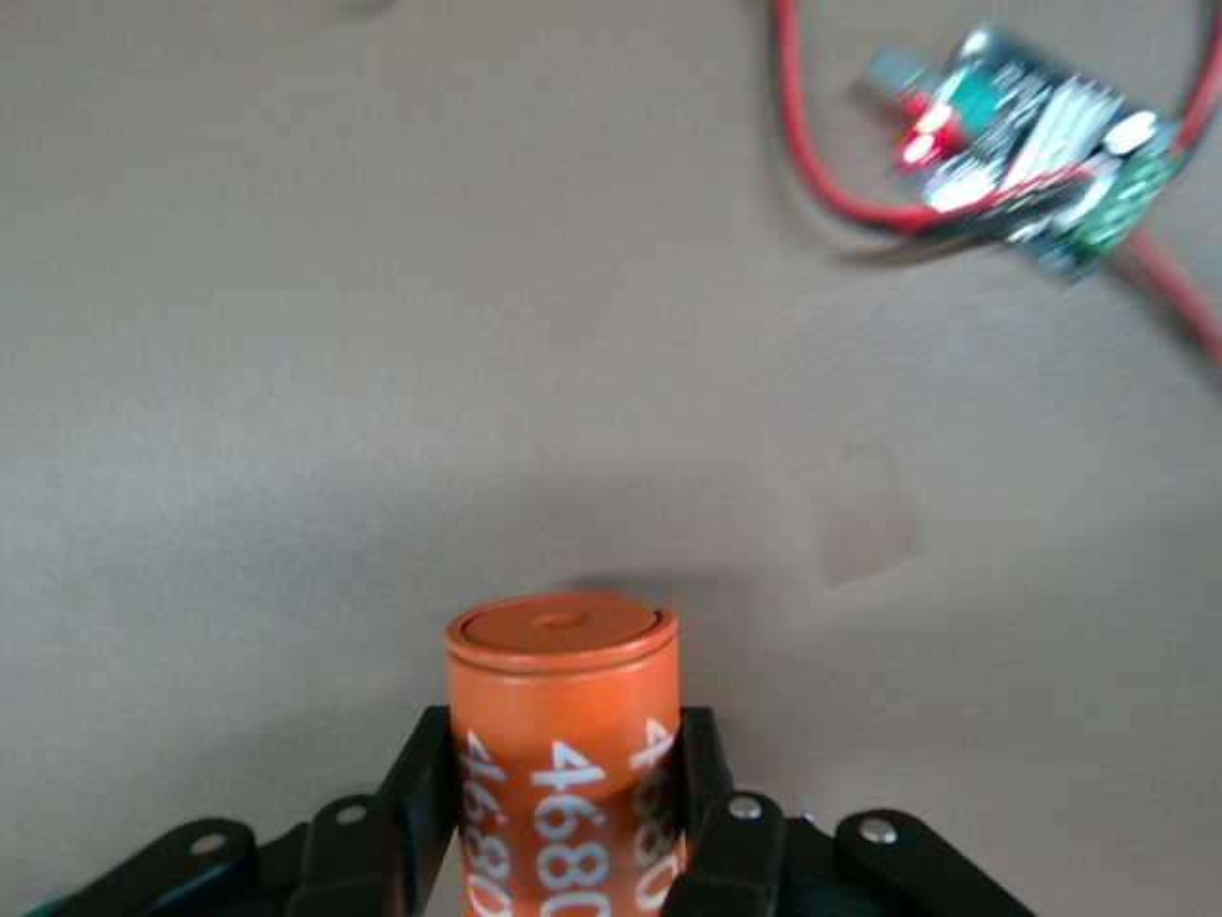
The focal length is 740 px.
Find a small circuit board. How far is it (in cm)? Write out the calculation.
Pixel: (1007, 119)
Opposite edges: (869, 69), (1144, 211)
Span in the image = √((1144 − 869)² + (211 − 69)²) = 309 px
True span ≈ 6.5 cm
Depth = focal length × true span ÷ span in the image = 740 × 6.5 ÷ 309 = 15.6 cm
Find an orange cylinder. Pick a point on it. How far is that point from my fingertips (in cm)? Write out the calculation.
Where the fingertips would meet: pixel (570, 746), depth ≈ 16.4 cm
Orange cylinder: pixel (566, 677), depth ≈ 12.9 cm
Forward = object depth − fingertip depth = 12.9 − 16.4 = -3.5 cm
Right of the fingertips ≈ 0.1 cm
Down from the fingertips ≈ -2.6 cm
Straight-line distance = √(forward² + right² + down²) = √((-3.5)² + 0.1² + (-2.6)²) = 4.4 cm
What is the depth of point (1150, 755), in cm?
16.9
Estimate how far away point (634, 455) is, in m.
0.175
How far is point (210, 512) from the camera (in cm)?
18.4
